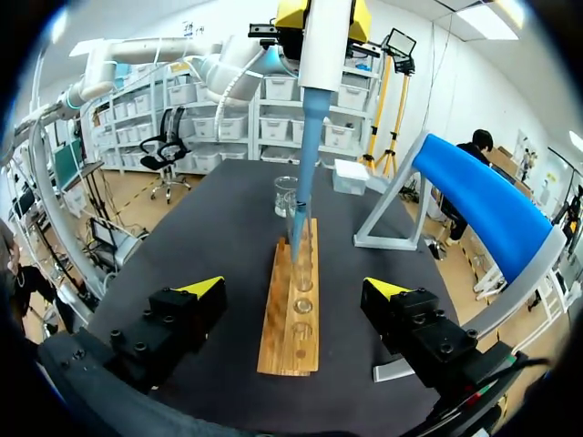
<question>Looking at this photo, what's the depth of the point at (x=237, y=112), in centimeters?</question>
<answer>The camera is 195.2 cm from the point at (x=237, y=112).</answer>
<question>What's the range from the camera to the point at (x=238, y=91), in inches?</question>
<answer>Depth: 11.4 in.</answer>
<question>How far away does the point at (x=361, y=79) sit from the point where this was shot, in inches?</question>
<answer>Looks like 67.1 in.</answer>
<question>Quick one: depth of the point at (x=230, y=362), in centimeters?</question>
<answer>Looks like 19.0 cm.</answer>
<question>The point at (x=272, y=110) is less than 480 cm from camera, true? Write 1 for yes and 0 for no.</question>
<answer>1</answer>
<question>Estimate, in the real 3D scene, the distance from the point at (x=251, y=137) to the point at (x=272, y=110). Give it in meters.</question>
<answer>Estimated: 0.465 m.</answer>
